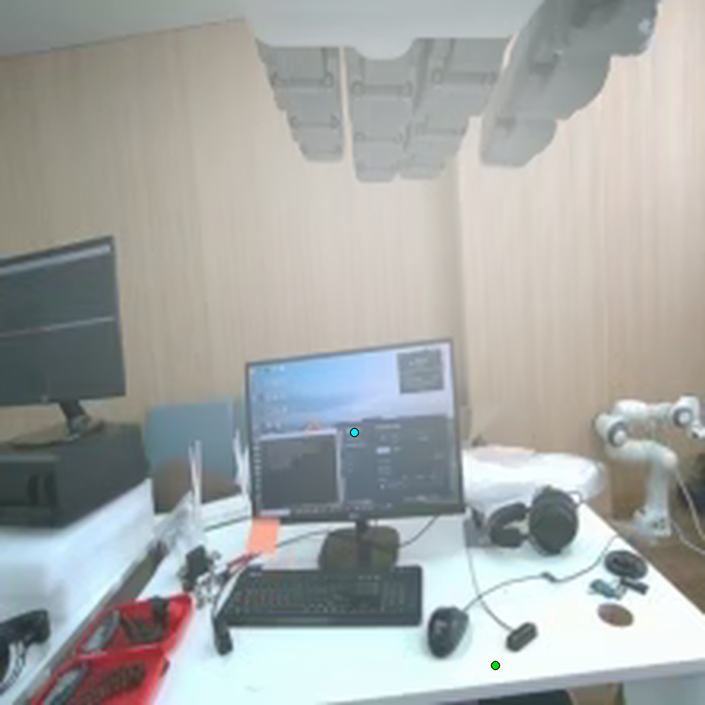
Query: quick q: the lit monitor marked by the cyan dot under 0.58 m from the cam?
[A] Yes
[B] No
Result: [B]
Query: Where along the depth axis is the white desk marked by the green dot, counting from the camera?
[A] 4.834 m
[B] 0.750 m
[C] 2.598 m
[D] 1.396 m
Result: [B]
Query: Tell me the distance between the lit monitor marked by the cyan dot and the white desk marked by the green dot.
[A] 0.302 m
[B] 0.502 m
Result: [B]
